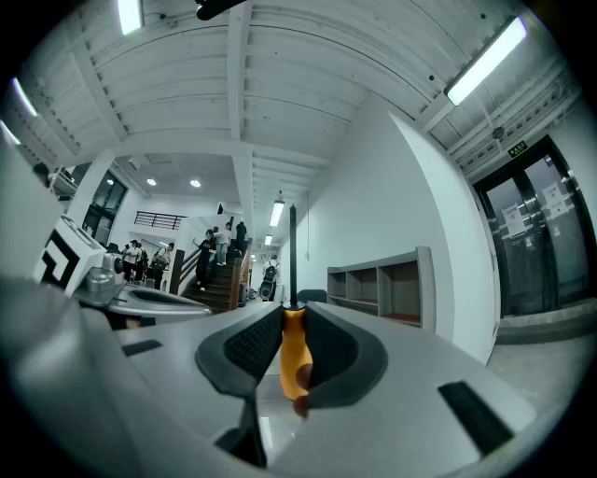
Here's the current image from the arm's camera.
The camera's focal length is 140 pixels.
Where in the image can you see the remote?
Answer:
not in the image
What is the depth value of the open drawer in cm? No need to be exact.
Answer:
not in frame
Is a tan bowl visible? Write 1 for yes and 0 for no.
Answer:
0
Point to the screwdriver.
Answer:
[294, 359]
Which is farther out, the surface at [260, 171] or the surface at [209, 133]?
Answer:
the surface at [260, 171]
